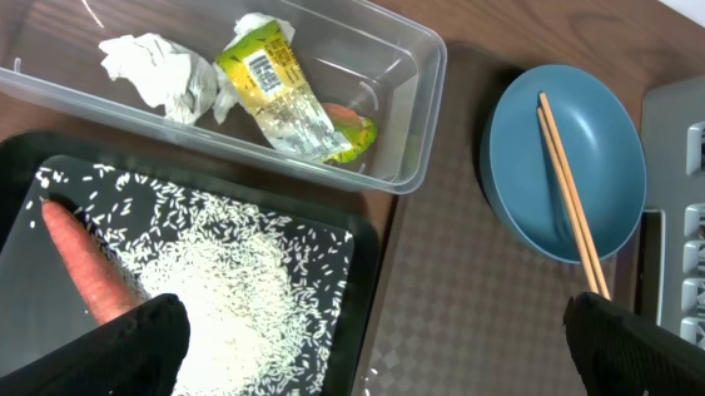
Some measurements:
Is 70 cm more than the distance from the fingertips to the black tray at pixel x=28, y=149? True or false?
true
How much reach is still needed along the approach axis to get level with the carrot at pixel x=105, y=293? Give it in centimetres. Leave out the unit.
14.0
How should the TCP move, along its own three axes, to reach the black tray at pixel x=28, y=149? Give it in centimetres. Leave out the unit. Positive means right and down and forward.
-25.2, 4.3, 19.8
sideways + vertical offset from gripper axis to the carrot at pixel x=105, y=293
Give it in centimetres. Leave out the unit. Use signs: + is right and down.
-18.4, 12.5
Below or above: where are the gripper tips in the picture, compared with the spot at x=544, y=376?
above
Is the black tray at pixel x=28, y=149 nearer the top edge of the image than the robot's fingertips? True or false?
true
